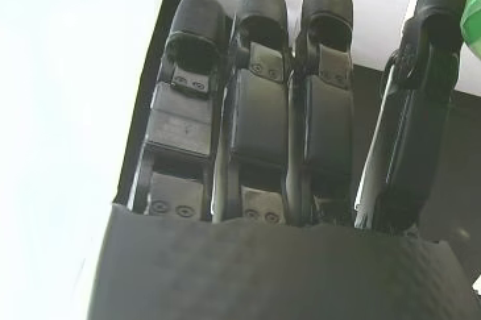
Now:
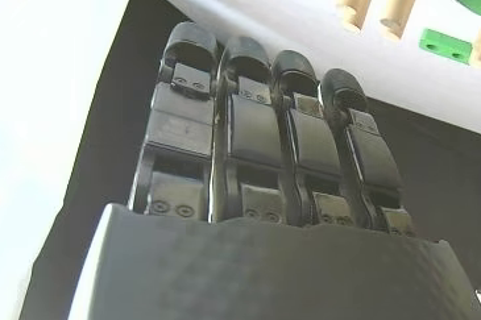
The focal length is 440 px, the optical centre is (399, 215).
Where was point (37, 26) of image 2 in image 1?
[84, 23]
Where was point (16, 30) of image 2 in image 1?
[66, 28]
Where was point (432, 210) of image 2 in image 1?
[463, 183]
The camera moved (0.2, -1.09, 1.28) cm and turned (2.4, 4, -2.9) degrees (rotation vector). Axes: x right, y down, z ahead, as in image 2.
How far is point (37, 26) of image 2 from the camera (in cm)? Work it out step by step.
Same point in image 1: (84, 23)
Lens distortion: too large to triangulate
Depth ≈ 28.5 cm
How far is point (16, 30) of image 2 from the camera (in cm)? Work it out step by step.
Same point in image 1: (66, 28)
Lens distortion: too large to triangulate
Depth ≈ 28.3 cm
